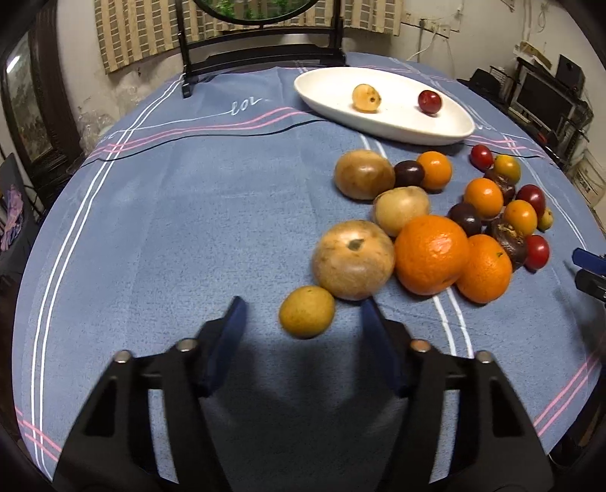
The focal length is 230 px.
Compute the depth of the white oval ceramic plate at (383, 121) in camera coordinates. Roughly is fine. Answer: 0.19 m
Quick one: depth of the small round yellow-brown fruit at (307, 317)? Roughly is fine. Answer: 0.10 m
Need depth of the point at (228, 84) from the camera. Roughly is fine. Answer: 0.35 m
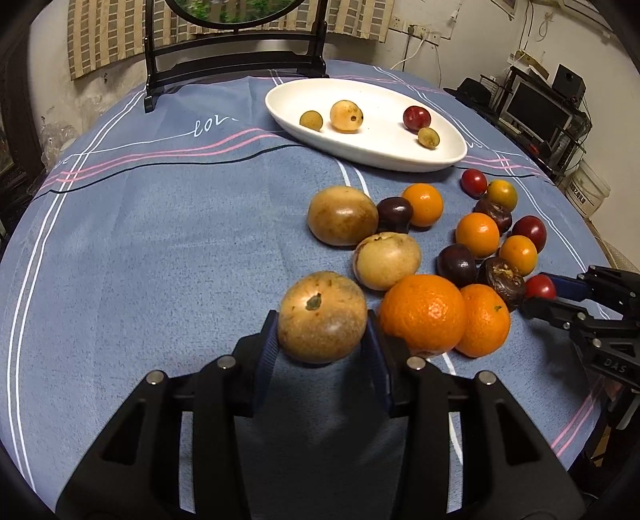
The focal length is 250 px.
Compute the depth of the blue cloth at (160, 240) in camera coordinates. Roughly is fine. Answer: 0.14 m
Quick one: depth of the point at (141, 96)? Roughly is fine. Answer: 0.32 m
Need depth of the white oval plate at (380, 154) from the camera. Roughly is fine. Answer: 0.18 m
